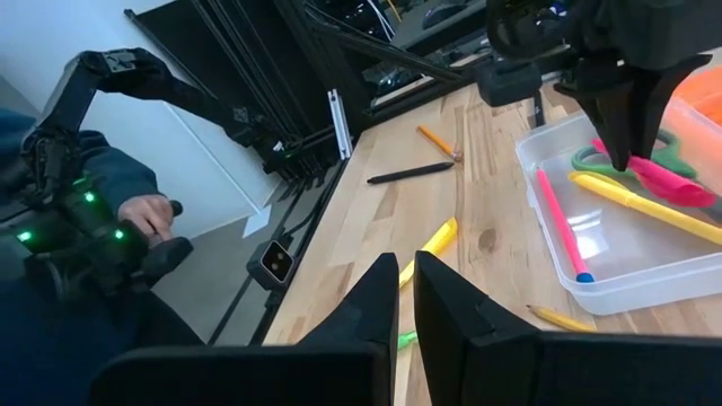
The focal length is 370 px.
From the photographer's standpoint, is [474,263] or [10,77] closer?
[474,263]

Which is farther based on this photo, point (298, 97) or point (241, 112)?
point (298, 97)

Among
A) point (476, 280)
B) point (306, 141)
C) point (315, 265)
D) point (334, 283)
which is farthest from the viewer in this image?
point (306, 141)

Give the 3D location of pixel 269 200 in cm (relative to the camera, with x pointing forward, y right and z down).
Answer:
(356.9, -97.6, -4.2)

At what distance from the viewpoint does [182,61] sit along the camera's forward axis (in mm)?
2939

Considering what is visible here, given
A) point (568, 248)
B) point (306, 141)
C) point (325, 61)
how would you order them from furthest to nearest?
point (306, 141), point (325, 61), point (568, 248)

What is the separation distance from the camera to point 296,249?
50.9cm

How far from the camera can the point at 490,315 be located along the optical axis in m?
0.066

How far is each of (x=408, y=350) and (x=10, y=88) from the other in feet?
13.936

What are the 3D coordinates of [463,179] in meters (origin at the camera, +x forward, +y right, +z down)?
(0.449, 0.115, -0.030)

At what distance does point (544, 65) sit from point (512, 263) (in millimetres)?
158

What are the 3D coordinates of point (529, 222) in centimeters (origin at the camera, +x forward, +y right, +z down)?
(33.7, 14.8, 1.7)

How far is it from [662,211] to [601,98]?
9.6 centimetres

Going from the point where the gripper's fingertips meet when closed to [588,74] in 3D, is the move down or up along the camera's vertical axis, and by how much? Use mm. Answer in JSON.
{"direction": "up", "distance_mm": 100}

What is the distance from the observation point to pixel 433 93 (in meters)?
0.730

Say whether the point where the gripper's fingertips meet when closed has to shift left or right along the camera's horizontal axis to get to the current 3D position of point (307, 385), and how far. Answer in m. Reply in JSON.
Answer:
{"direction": "left", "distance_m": 0.017}

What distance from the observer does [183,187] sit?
3.344 m

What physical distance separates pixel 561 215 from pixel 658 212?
67mm

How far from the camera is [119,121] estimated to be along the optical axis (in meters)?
3.040

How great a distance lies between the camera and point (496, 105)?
242 mm

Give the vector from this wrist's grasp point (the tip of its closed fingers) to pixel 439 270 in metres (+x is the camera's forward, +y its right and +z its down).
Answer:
(-0.020, 0.007, -0.003)

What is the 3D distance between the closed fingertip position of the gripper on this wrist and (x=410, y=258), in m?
0.279

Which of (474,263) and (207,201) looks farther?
(207,201)

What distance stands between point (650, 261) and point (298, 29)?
67.3cm

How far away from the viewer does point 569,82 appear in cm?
24.0

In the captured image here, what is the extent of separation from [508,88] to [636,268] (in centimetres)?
15.2

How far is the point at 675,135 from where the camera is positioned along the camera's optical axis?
30.7cm
